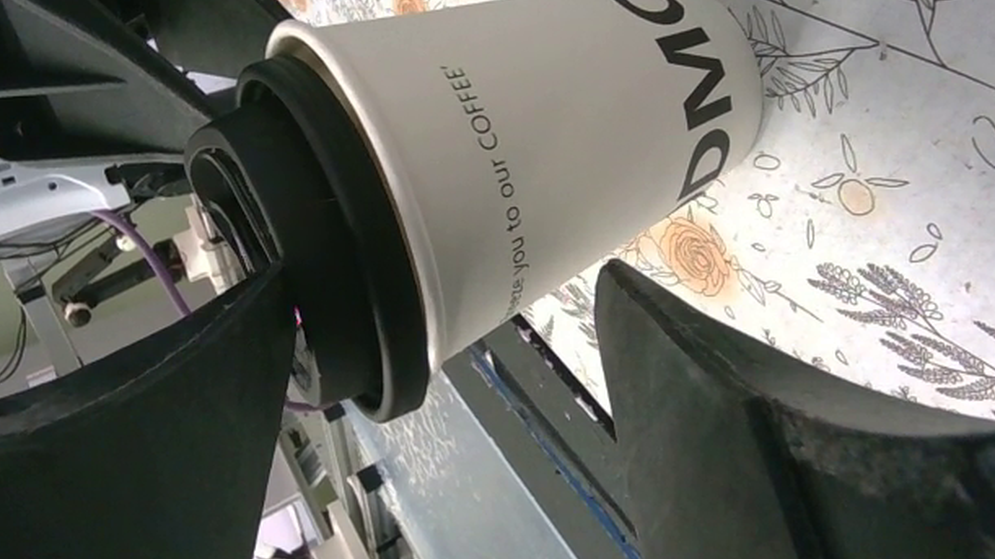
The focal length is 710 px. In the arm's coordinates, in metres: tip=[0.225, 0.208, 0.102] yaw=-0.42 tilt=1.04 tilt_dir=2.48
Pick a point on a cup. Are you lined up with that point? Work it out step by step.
Cup: pixel (556, 110)
Going straight down, the gripper lands at: (691, 163)
Error right in the picture ≈ -0.005 m
Error up in the picture ≈ 0.028 m
Picture right, in the arm's axes = (cos(yaw), sin(yaw)) = (cos(-0.42), sin(-0.42)) = (0.913, -0.408)
Picture up, in the arm's axes = (-sin(yaw), cos(yaw)) = (0.408, 0.913)
Move = error right × picture right + error up × picture up = -0.005 × (0.913, -0.408) + 0.028 × (0.408, 0.913) = (0.007, 0.028) m
New position = tip + move = (0.225, 0.208) + (0.007, 0.028) = (0.232, 0.236) m
Distance to move = √(0.007² + 0.028²) = 0.029 m
Lined up (within 0.02 m)? 0.029 ≥ 0.02, so no
